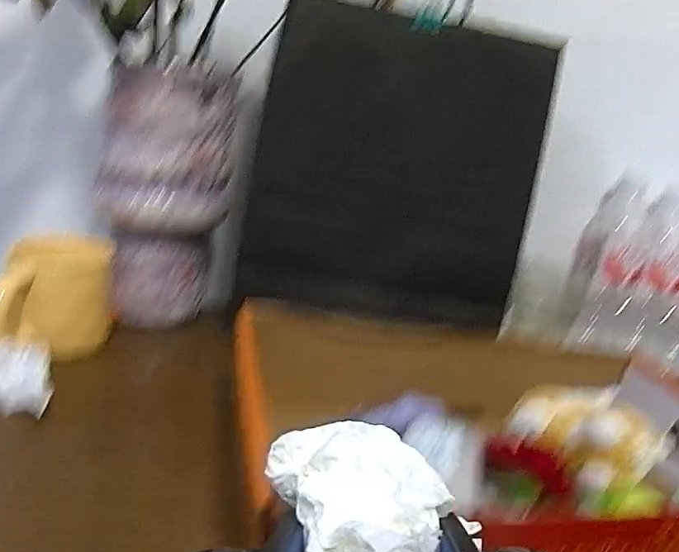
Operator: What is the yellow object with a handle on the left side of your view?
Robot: A mug
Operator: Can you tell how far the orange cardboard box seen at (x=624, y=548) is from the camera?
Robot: 24 cm
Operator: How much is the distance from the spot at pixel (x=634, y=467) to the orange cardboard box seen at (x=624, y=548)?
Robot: 9 cm
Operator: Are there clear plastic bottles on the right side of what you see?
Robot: Yes, there are clear plastic bottles on the right.
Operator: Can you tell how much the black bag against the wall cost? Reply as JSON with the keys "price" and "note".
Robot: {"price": null, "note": "I can't tell what the bag cost from a photo."}
